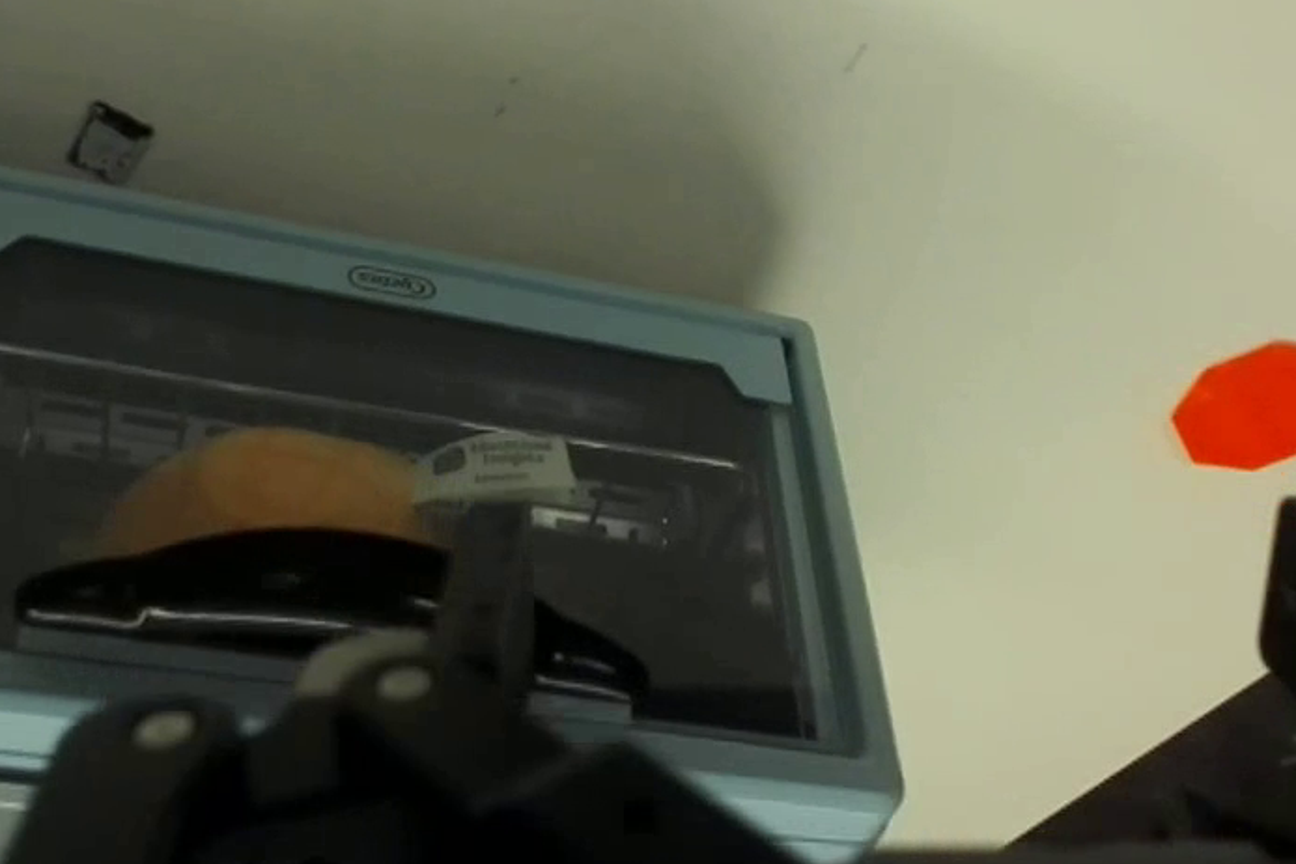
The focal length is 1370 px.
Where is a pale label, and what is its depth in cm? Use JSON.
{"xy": [499, 467], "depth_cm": 35.0}
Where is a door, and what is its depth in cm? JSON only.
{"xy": [251, 351], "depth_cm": 36.3}
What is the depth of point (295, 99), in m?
0.40
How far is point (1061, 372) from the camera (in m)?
0.49
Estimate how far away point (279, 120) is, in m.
0.41
